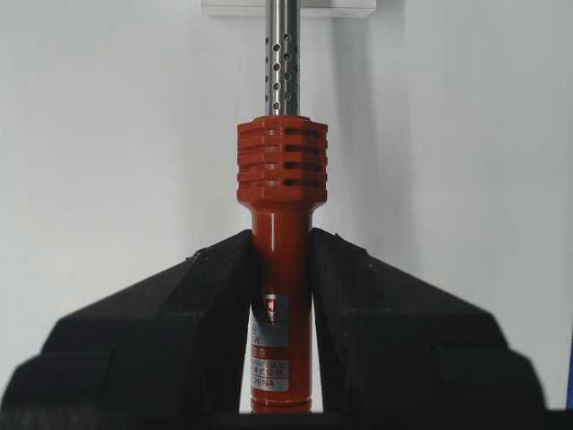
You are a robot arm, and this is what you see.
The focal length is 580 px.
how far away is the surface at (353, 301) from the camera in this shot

Somewhere near 8.8 centimetres.

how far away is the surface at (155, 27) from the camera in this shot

Somewhere near 19.6 centimetres.

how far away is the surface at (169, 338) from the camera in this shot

Somewhere near 7.5 centimetres.

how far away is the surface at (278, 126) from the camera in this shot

Somewhere near 14.3 centimetres.

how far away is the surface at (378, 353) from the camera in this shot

Somewhere near 7.4 centimetres.

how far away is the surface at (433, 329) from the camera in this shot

Somewhere near 7.7 centimetres.

